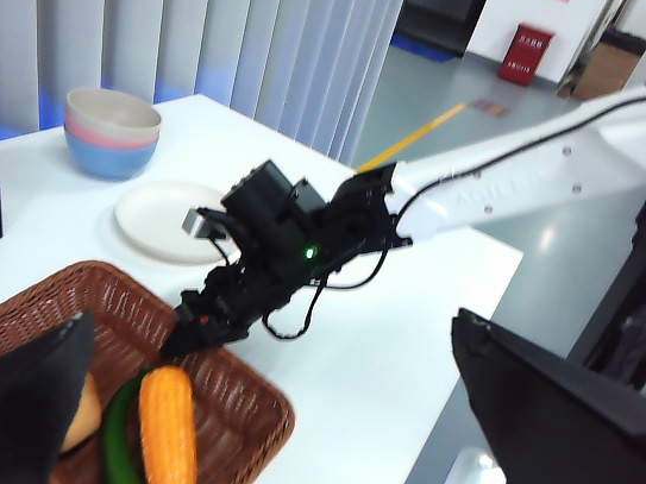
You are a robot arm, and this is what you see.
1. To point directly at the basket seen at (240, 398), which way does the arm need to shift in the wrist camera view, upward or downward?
down
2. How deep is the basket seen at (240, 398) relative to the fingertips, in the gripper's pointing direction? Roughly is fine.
32 cm
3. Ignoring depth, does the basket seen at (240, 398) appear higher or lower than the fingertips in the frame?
lower
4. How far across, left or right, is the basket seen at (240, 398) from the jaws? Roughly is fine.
3 cm left
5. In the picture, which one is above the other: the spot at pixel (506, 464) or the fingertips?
the fingertips
